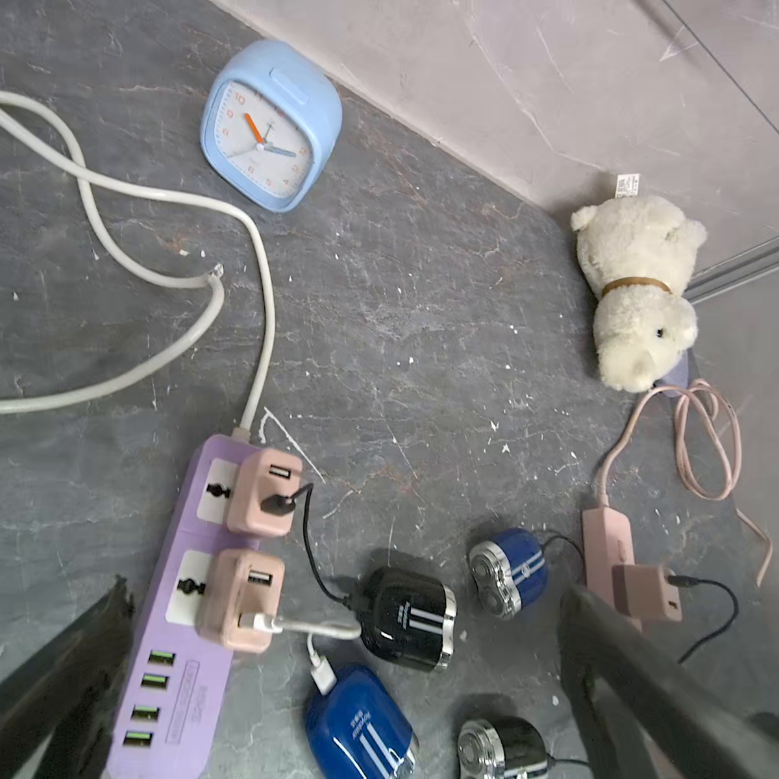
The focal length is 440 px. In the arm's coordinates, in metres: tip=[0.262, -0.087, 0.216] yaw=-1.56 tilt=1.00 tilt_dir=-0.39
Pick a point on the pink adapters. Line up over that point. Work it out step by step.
Pink adapters: at (240, 601)
Going straight down, the gripper lands at: (177, 596)
Error right in the image: about 0.019 m
Error up in the image: about -0.001 m
Image right, in the arm's axes = (cos(yaw), sin(yaw)) = (cos(-1.56), sin(-1.56)) = (0.011, -1.000)
Image up, in the arm's axes = (-sin(yaw), cos(yaw)) = (1.000, 0.011)
Move = error right * image right + error up * image up = 0.019 * (0.011, -1.000) + (-0.001) * (1.000, 0.011) = (-0.001, -0.019) m
New position = tip + move = (0.262, -0.087) + (-0.001, -0.019) = (0.261, -0.106) m
Length of the move = sqrt((-0.001)^2 + (-0.019)^2) = 0.019 m
Lined up to begin with (within 0.02 m)? 0.019 < 0.02, so yes
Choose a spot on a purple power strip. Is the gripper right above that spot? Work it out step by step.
Purple power strip: at (169, 674)
Going straight down, the gripper lands at: (177, 596)
Error right in the image: about 0.001 m
Error up in the image: about -0.034 m
Image right, in the arm's axes = (cos(yaw), sin(yaw)) = (cos(-1.56), sin(-1.56)) = (0.011, -1.000)
Image up, in the arm's axes = (-sin(yaw), cos(yaw)) = (1.000, 0.011)
Move = error right * image right + error up * image up = 0.001 * (0.011, -1.000) + (-0.034) * (1.000, 0.011) = (-0.034, -0.001) m
New position = tip + move = (0.262, -0.087) + (-0.034, -0.001) = (0.228, -0.088) m
Length of the move = sqrt((-0.034)^2 + (-0.001)^2) = 0.034 m
Lined up (within 0.02 m)? 0.034 >= 0.02, so no
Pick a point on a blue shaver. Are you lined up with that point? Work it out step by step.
Blue shaver: at (358, 720)
Going straight down, the gripper lands at: (177, 596)
Error right in the image: about 0.112 m
Error up in the image: about -0.065 m
Image right, in the arm's axes = (cos(yaw), sin(yaw)) = (cos(-1.56), sin(-1.56)) = (0.011, -1.000)
Image up, in the arm's axes = (-sin(yaw), cos(yaw)) = (1.000, 0.011)
Move = error right * image right + error up * image up = 0.112 * (0.011, -1.000) + (-0.065) * (1.000, 0.011) = (-0.064, -0.113) m
New position = tip + move = (0.262, -0.087) + (-0.064, -0.113) = (0.198, -0.200) m
Length of the move = sqrt((-0.064)^2 + (-0.113)^2) = 0.130 m
Lined up (within 0.02 m)? 0.130 >= 0.02, so no
